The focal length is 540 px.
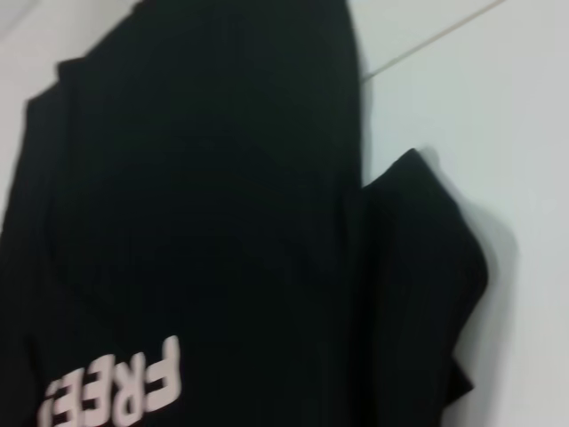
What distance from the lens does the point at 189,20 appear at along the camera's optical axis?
0.570 m

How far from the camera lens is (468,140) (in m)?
0.300

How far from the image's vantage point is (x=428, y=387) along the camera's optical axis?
0.838 feet

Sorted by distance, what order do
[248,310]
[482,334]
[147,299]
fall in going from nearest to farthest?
1. [482,334]
2. [248,310]
3. [147,299]

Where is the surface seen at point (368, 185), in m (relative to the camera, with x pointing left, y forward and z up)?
(-0.048, 0.330, 0.018)

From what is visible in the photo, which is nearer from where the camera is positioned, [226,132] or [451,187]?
[451,187]

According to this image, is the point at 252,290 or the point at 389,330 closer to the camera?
the point at 389,330

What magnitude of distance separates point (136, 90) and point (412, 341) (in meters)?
0.443

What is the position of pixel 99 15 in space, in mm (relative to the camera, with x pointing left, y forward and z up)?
(268, 763, 279)

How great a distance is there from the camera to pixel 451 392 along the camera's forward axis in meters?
0.255

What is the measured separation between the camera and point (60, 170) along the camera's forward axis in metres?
0.647

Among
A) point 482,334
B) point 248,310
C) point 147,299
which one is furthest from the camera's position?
point 147,299

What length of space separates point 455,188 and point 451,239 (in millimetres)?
32

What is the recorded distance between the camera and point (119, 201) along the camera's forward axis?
528mm

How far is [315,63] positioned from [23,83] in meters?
0.647

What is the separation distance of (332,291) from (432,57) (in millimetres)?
159

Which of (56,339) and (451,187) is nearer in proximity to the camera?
(451,187)

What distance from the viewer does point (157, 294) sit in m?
0.430

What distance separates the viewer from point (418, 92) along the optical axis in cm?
33.6

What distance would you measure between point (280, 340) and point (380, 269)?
7.9 centimetres

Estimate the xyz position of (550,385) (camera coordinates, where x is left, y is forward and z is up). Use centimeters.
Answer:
(-11.0, 22.9, -7.2)

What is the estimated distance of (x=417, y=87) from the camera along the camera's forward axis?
33.8 centimetres

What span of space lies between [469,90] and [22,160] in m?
0.633
